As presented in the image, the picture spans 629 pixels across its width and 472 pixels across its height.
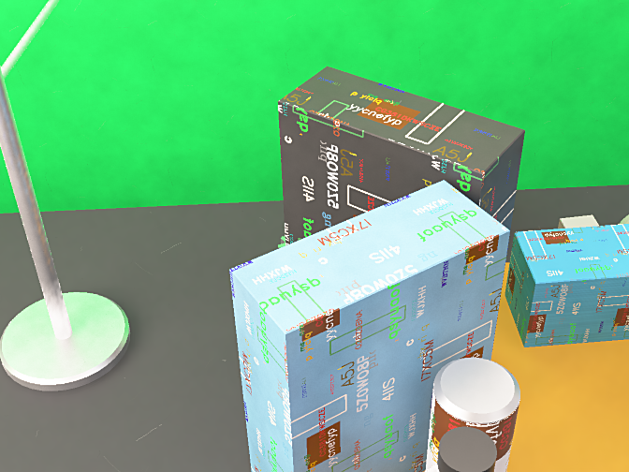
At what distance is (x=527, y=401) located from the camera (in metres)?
0.714

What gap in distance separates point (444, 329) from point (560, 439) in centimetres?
17.8

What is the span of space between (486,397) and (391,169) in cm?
17.2

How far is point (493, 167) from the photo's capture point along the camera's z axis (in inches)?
23.29

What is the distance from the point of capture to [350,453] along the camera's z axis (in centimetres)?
59.5

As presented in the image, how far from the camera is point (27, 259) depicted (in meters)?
0.864

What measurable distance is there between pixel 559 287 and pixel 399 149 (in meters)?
0.201

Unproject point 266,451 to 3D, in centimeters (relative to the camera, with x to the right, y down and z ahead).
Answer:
(-3.3, 14.6, 60.6)

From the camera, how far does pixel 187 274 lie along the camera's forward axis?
843mm

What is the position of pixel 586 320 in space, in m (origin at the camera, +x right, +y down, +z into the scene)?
(0.224, 0.070, 0.744)

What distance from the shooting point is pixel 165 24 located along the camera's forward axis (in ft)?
3.522

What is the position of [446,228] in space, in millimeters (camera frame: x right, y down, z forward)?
(81, -4, 557)

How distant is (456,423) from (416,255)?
0.105m

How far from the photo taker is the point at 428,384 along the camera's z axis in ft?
1.972

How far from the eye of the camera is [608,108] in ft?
3.861

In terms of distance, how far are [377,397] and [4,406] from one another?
0.328 metres

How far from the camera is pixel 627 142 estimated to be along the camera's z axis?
1.213m
